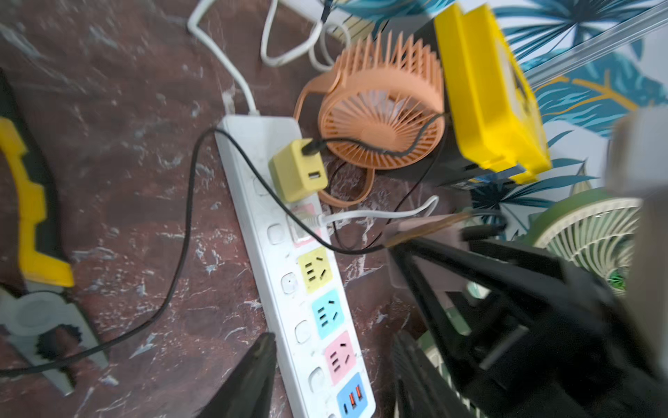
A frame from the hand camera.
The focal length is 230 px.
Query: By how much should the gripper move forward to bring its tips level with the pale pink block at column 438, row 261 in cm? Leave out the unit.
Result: 4.0
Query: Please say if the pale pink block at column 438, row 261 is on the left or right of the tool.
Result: right
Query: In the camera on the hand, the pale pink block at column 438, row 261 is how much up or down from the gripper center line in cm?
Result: 0.6 up
